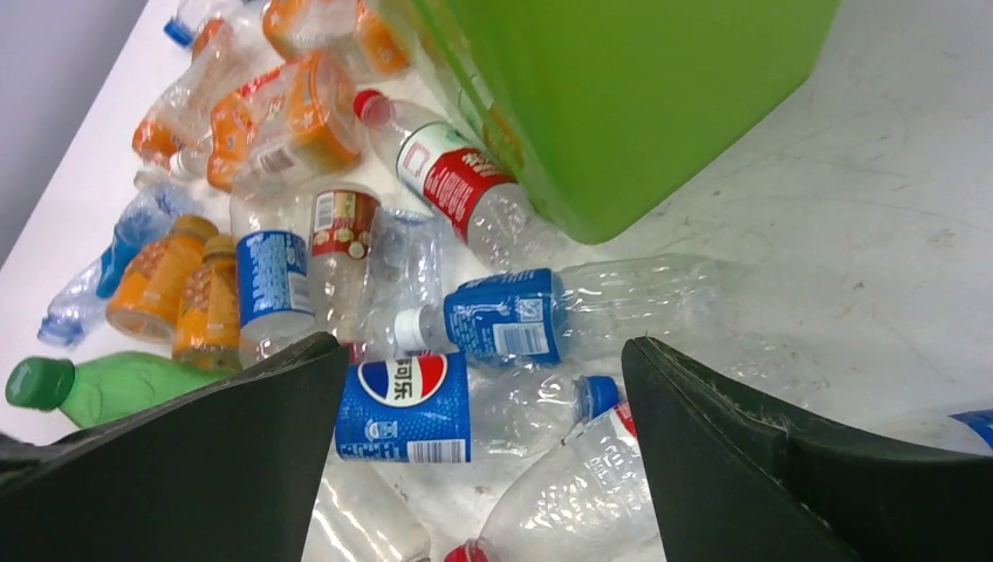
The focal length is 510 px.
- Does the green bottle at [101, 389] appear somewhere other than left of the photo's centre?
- no
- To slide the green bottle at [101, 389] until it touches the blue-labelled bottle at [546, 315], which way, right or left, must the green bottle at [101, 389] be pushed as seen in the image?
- right
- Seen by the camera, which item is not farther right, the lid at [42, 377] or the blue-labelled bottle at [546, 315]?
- the lid
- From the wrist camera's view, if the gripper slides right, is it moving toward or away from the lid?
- away from
